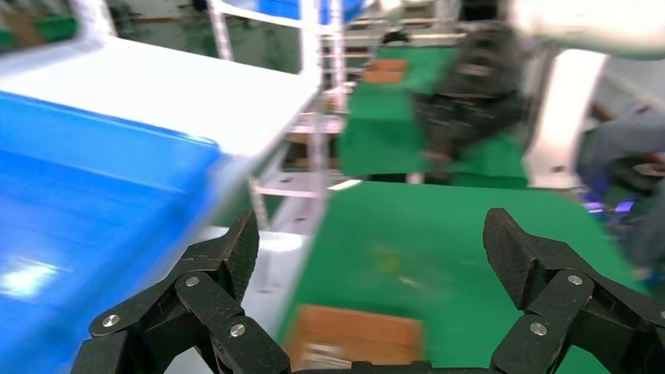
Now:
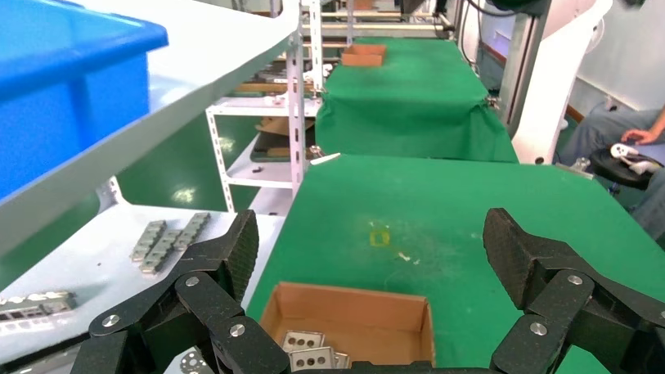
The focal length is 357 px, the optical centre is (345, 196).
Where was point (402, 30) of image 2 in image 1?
[425, 39]
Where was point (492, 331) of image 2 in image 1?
[476, 348]
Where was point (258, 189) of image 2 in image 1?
[285, 198]
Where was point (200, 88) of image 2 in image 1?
[245, 170]
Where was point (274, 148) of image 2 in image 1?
[301, 159]
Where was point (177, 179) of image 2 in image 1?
hidden
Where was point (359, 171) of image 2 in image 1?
[374, 198]
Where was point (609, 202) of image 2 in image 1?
[600, 230]
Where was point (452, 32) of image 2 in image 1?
[475, 38]
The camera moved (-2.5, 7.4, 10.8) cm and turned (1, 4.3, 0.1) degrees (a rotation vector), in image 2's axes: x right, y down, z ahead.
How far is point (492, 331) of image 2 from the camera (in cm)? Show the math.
In image 1: (476, 348)
Lens distortion: small
With the camera's turn undone = (476, 348) rotated by (-1, -4.3, -0.1) degrees = (447, 351)
Disparity in x = 447 − 492 = -45 px
Pixels from centre = 447 − 345 = 102 px
Depth = (focal length × move right − pixels from centre × move ahead) / disparity = (357 × (-2.5) − 102 × 10.8) / (-45) = (-892.5 − 1101.6) / (-45) = -1994.1 / (-45) = 44.3 cm
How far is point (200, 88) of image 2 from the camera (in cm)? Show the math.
In image 1: (245, 170)
Lens distortion: small
With the camera's turn undone = (245, 170) rotated by (-1, -4.3, -0.1) degrees = (216, 176)
Disparity in y = 176 − 88 = 88 px
Pixels from centre = 176 − 196 = -20 px
Depth = (focal length × move down − pixels from centre × move ahead) / disparity = (357 × 7.4 − (-20) × 10.8) / 88 = (2641.8 − (-216)) / 88 = 2857.8 / 88 = 32.5 cm
